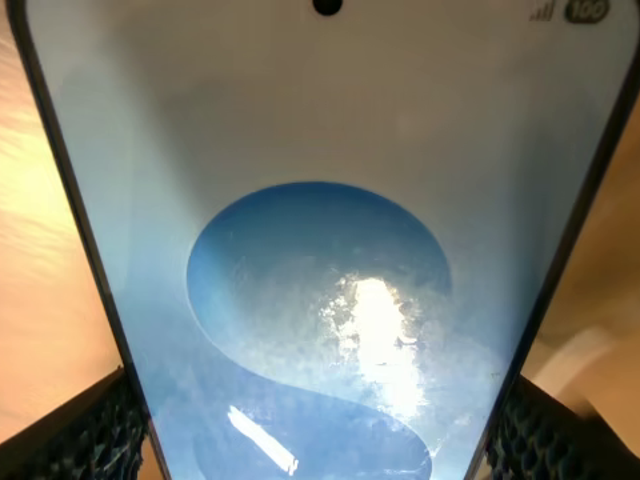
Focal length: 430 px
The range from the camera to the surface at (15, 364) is 170 millimetres.
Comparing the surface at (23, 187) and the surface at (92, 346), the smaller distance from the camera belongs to the surface at (23, 187).
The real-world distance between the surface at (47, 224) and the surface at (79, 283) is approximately 28 millimetres.
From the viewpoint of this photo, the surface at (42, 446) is 64 millimetres away.
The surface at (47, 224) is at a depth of 134 millimetres.
